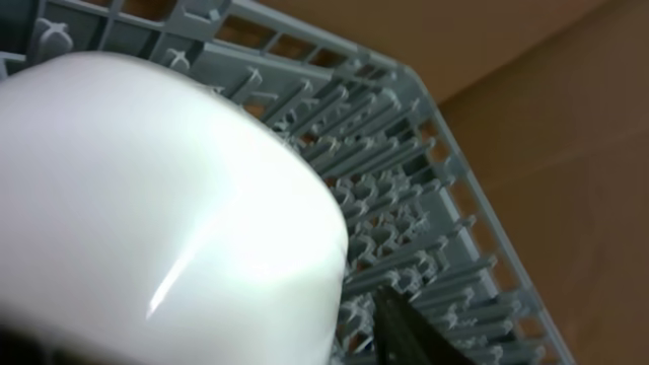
Depth order question: does pixel [159, 45] come after pixel [534, 292] going away from the camera?
no
Which has the larger depth value, pixel [254, 17] or pixel [633, 332]?
pixel [633, 332]
Pixel [632, 281] and pixel [382, 147]: which one is nearer to the camera?
pixel [382, 147]
What's the depth to pixel [406, 153]?
17.2 in
distance pixel [382, 147] and pixel [159, 45]
10.4 in
